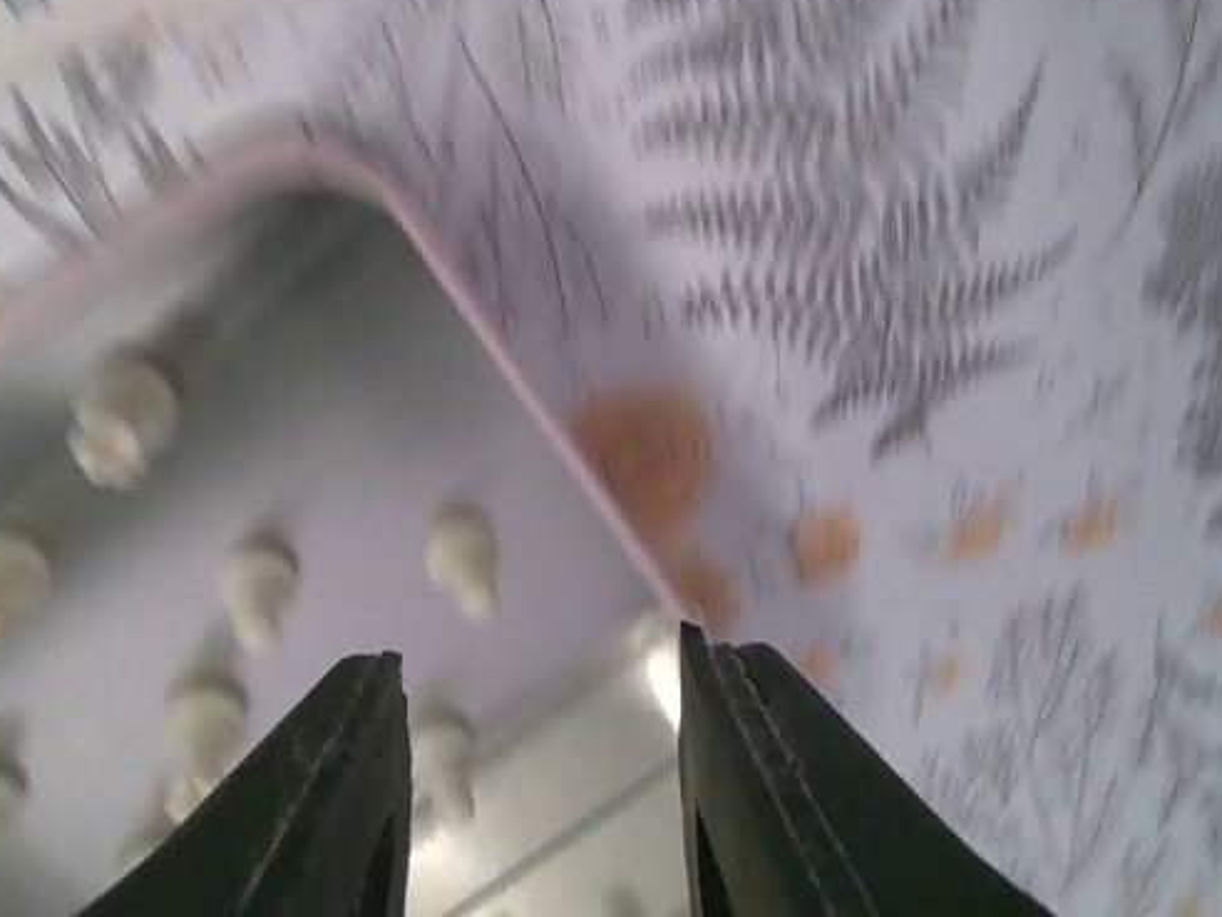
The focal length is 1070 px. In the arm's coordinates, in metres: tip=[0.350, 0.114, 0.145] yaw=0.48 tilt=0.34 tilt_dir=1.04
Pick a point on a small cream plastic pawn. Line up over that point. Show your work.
Small cream plastic pawn: pixel (465, 538)
Going straight down, the gripper lands at: (388, 340)
Gap right in the image: about 0.014 m
Gap up in the image: about -0.045 m
Image right, in the arm's axes = (cos(yaw), sin(yaw)) = (cos(0.48), sin(0.48)) = (0.887, 0.462)
Image up, in the arm's axes = (-sin(yaw), cos(yaw)) = (-0.462, 0.887)
Move = gap right * image right + gap up * image up = 0.014 * (0.887, 0.462) + (-0.045) * (-0.462, 0.887) = (0.033, -0.033) m
Goal = tip + move = (0.350, 0.114) + (0.033, -0.033) = (0.383, 0.081) m
Distance to move = sqrt(0.033^2 + (-0.033)^2) = 0.047 m
Already lined up (within 0.02 m)? 0.047 >= 0.02, so no
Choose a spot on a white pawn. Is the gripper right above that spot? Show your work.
White pawn: pixel (3, 567)
Going straight down, the gripper lands at: (388, 340)
Gap right in the image: about -0.076 m
Gap up in the image: about -0.036 m
Image right, in the arm's axes = (cos(yaw), sin(yaw)) = (cos(0.48), sin(0.48)) = (0.887, 0.462)
Image up, in the arm's axes = (-sin(yaw), cos(yaw)) = (-0.462, 0.887)
Move = gap right * image right + gap up * image up = -0.076 * (0.887, 0.462) + (-0.036) * (-0.462, 0.887) = (-0.051, -0.067) m
Goal = tip + move = (0.350, 0.114) + (-0.051, -0.067) = (0.299, 0.047) m
Distance to move = sqrt((-0.051)^2 + (-0.067)^2) = 0.084 m
Lined up (within 0.02 m)? 0.084 >= 0.02, so no
